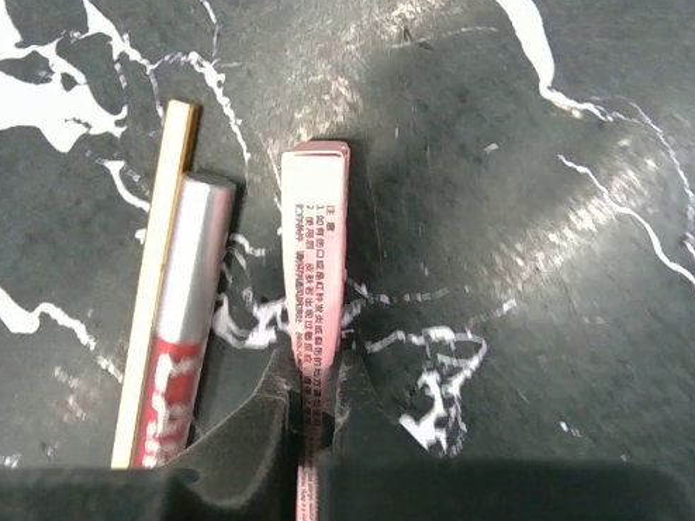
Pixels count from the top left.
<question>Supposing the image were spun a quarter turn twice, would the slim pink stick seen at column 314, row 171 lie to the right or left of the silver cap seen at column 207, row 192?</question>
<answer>Left</answer>
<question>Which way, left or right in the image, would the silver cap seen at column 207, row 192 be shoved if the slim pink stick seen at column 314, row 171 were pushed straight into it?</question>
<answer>Left</answer>
